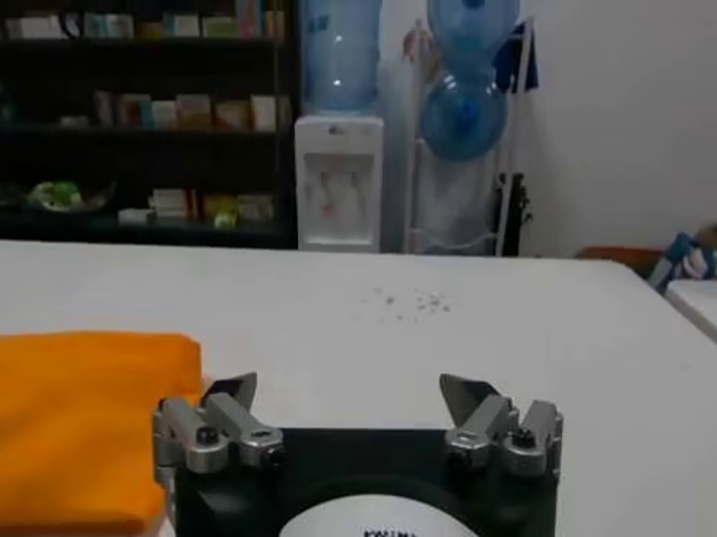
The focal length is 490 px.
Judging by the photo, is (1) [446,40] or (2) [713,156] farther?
(2) [713,156]

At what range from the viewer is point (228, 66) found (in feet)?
6.223

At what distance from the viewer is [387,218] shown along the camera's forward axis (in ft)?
6.631

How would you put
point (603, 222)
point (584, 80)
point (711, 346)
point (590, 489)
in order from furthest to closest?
point (603, 222) → point (584, 80) → point (711, 346) → point (590, 489)

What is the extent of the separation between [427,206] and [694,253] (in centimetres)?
94.5

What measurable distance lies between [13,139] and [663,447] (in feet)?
8.220

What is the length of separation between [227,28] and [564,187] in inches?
55.41

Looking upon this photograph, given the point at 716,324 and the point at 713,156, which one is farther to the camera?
the point at 713,156

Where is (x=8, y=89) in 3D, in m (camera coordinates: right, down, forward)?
(-1.401, -0.715, 1.836)

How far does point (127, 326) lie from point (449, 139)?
124.0 cm

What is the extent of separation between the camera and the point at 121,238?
2104 millimetres

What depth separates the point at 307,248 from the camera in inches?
68.80

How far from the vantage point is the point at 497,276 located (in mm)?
669

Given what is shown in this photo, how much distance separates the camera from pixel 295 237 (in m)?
1.890

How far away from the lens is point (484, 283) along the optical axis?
2.126 ft

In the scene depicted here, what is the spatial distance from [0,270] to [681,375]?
83.9 centimetres

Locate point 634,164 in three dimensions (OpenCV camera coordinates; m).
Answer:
(1.046, -0.396, 1.906)

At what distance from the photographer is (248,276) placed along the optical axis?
0.654 metres

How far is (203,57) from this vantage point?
1.888 m

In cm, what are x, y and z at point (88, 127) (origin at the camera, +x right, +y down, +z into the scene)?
(-103.9, -54.1, 179.1)

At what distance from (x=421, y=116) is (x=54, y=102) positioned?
1.569 m

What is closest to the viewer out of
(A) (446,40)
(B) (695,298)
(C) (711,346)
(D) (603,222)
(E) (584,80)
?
(C) (711,346)

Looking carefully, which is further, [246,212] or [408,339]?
[246,212]
